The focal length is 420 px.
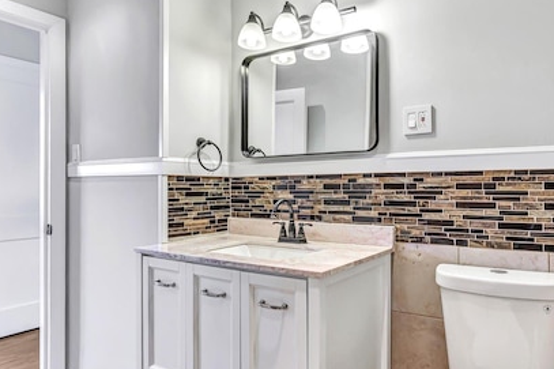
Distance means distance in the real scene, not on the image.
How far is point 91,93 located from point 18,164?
56.0 inches

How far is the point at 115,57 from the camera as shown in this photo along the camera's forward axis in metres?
2.29

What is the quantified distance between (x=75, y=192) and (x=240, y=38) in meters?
1.24

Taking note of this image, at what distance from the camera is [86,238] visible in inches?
94.5

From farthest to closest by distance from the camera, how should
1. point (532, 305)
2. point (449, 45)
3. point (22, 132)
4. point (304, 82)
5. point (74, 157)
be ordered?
point (22, 132) → point (74, 157) → point (304, 82) → point (449, 45) → point (532, 305)

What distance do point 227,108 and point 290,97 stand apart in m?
0.42

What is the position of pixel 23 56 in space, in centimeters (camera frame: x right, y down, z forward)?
(-183, -93, 343)

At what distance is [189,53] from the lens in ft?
7.12

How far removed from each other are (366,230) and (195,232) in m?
0.88

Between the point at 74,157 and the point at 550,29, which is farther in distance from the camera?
the point at 74,157

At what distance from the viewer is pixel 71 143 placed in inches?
99.0

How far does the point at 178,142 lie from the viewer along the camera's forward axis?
2111 mm

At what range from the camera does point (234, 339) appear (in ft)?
4.93

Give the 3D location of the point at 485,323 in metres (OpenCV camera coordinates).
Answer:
(0.70, 0.47, 1.30)

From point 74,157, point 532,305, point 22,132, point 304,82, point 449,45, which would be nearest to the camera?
point 532,305

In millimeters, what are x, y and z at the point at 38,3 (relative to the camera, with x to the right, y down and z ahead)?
(-1232, -948, 2465)

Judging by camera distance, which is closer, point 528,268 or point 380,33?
point 528,268

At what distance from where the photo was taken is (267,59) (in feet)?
7.17

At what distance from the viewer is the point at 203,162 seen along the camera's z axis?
2.22m

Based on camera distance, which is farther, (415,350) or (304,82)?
(304,82)

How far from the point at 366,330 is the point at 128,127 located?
1.51 m

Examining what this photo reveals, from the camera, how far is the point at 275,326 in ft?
4.63

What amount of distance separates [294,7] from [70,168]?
1505 mm
